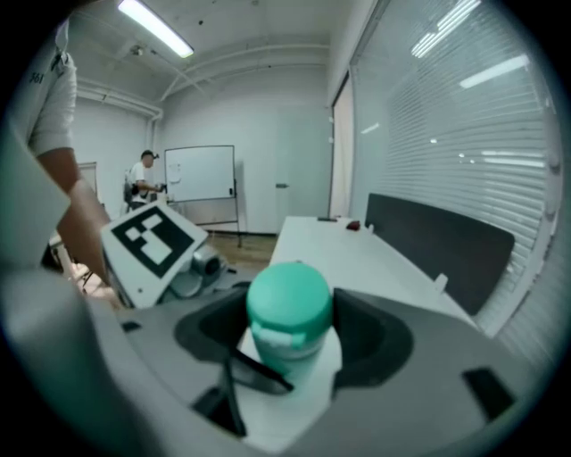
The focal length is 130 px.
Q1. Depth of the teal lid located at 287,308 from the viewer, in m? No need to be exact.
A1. Maybe 0.07m.

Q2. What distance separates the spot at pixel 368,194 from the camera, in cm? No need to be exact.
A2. 83cm or so.

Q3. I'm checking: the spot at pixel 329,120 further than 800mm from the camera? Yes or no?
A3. yes

